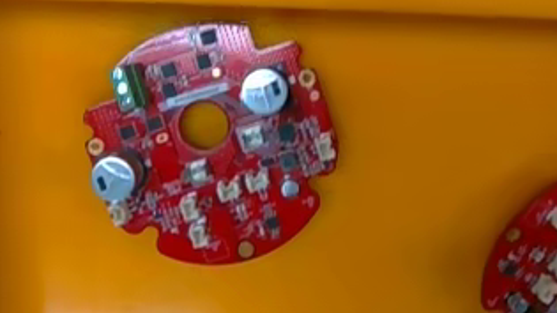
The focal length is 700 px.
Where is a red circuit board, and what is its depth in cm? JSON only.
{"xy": [236, 197], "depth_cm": 26.2}
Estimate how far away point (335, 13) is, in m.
0.256
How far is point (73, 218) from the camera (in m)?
0.282
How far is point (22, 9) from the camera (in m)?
0.257
